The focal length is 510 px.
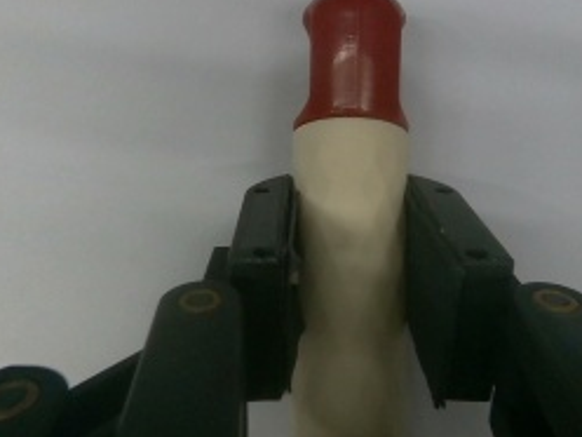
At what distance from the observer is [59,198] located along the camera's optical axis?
0.390ft

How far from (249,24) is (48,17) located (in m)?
0.051

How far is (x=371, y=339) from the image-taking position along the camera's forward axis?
8.4cm

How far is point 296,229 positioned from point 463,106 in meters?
0.060

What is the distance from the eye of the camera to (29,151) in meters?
0.121

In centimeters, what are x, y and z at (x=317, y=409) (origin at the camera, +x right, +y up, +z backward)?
(0.4, -3.1, -8.4)

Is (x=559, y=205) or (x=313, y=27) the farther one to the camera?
(x=559, y=205)

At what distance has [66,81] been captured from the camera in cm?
12.4

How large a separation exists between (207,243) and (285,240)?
0.042 m

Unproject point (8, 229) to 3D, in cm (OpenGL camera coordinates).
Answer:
(-6.5, -0.2, -11.8)

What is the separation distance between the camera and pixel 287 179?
0.314ft

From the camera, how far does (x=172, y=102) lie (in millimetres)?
123

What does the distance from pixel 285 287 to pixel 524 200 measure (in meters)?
0.073

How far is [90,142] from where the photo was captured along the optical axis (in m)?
0.121

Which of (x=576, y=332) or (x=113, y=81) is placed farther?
(x=113, y=81)

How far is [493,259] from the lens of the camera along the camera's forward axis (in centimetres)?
7.1

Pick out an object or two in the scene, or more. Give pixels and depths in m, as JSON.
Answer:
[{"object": "cream handle", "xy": [350, 207], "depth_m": 0.087}]

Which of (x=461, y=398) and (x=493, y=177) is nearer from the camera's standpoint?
(x=461, y=398)
